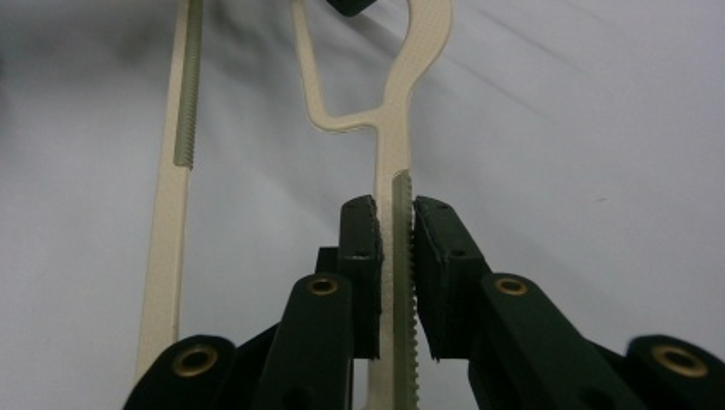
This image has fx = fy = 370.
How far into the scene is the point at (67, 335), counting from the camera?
15.1 centimeters
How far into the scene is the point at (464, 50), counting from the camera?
22.6 centimeters
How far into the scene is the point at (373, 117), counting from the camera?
11.1 centimeters
